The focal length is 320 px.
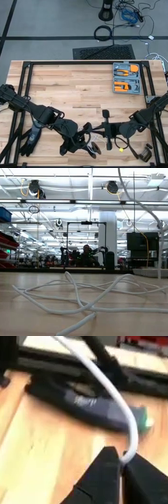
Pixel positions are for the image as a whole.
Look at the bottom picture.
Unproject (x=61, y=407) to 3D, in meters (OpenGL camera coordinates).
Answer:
(-0.037, 0.022, -0.528)

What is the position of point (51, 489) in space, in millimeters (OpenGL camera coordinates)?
(-41, -89, -409)

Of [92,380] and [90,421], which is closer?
[90,421]

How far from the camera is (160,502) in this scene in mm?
69

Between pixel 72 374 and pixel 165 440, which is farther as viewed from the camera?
pixel 72 374

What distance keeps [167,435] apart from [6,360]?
0.33 m

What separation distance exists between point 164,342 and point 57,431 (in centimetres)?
170.5

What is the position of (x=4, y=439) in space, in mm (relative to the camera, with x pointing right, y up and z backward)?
(-116, -28, -464)

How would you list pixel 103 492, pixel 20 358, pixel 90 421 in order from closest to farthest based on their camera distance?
pixel 103 492 < pixel 90 421 < pixel 20 358

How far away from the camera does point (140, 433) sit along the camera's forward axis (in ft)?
1.69

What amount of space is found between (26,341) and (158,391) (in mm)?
314

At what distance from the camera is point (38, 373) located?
592 millimetres

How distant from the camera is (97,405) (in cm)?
52.2

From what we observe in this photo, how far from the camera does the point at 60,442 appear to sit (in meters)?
0.48

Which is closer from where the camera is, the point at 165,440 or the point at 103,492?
the point at 103,492

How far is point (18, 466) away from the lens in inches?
16.91

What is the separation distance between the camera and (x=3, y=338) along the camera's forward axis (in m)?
0.56

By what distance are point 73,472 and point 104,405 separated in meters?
0.14

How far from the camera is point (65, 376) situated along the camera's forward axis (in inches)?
23.45

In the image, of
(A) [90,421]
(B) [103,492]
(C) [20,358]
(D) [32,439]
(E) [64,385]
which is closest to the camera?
(B) [103,492]

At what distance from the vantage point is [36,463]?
0.44 meters

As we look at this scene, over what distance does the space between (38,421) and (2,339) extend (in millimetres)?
176

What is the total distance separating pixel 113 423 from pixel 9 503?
0.21m
